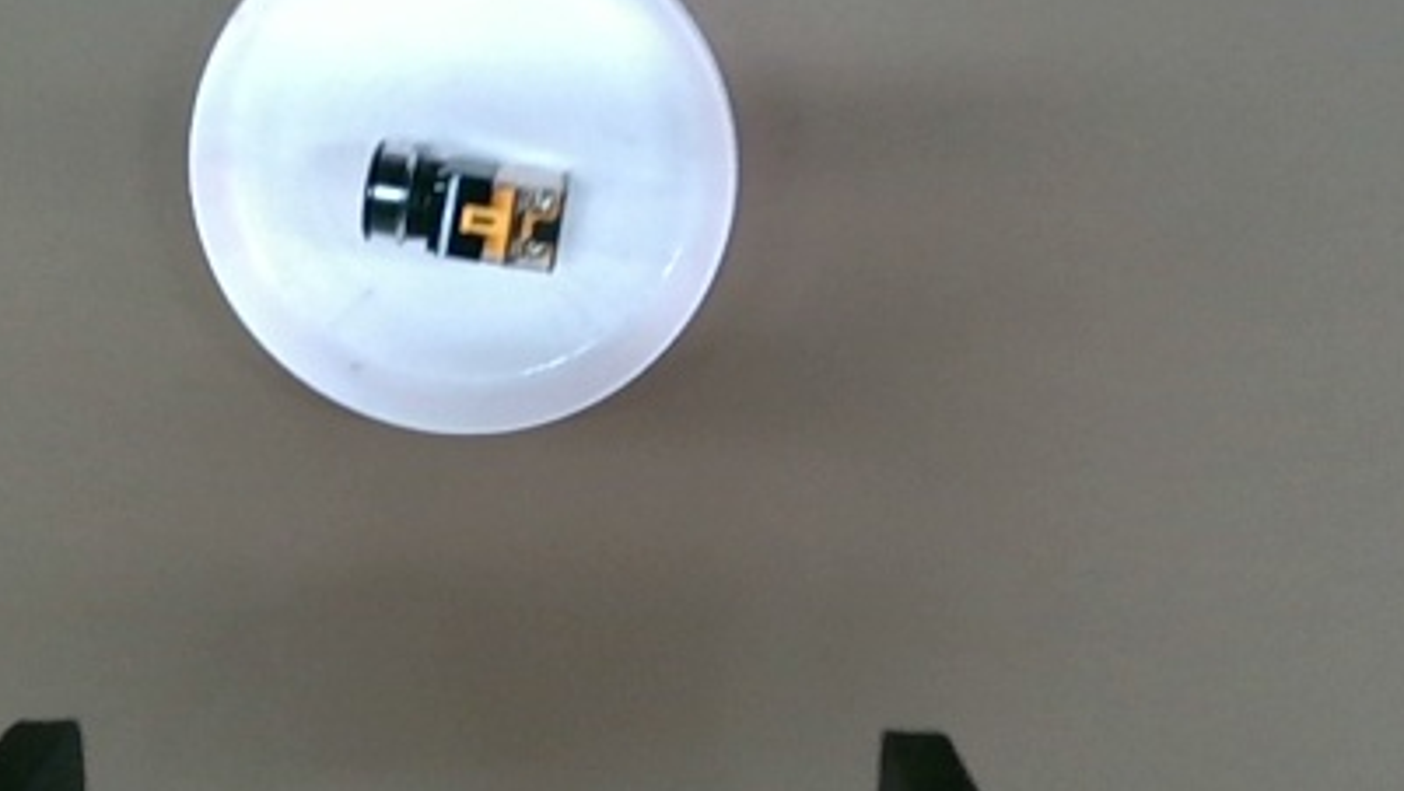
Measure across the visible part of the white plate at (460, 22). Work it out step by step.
True span ≈ 18.6 cm
Opposite edges: (190, 164), (733, 164)
Span in the image = 733 − 190 = 543 px
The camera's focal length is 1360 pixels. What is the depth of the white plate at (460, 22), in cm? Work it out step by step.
Depth = focal length × true span / span in the image = 1360 × 18.6 / 543 = 46.6 cm
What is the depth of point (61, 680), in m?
0.526
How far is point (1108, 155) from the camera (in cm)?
48.0
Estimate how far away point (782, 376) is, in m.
0.499
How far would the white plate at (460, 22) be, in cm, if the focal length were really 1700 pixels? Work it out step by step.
Depth = focal length × true span / span in the image = 1700 × 18.6 / 543 = 58.2 cm
